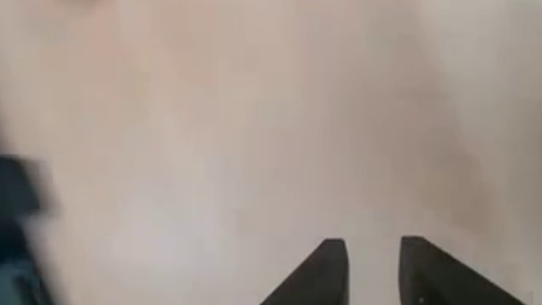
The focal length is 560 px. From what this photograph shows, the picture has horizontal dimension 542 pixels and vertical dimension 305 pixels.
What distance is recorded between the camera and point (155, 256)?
7.53 inches

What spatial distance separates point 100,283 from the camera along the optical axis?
215mm

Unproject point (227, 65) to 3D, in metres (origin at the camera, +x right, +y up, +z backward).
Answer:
(-0.012, 0.024, -0.154)

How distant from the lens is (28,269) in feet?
0.806

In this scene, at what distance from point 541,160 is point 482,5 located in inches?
1.33

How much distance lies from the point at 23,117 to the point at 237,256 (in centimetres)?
11.2

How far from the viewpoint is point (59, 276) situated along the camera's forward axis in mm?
233

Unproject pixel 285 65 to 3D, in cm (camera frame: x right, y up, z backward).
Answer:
(0.4, 2.2, -14.3)

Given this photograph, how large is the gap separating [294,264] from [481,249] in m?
0.054

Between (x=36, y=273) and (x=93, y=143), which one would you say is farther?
(x=36, y=273)

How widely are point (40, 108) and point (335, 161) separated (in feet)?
0.421

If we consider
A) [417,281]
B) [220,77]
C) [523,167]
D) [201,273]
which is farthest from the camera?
[201,273]

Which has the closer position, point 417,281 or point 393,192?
point 417,281

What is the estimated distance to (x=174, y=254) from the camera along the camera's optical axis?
185mm

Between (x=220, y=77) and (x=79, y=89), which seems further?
(x=79, y=89)

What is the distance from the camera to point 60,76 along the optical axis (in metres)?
0.202

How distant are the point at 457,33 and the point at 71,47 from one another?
0.441 feet

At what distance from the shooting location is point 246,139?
0.156 m

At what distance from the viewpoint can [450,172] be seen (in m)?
0.121

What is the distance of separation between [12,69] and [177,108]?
0.089 metres

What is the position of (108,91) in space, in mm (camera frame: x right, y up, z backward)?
(-53, 20, -187)

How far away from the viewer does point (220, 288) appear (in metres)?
0.175

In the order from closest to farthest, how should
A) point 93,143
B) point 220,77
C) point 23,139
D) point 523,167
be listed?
point 523,167 < point 220,77 < point 93,143 < point 23,139
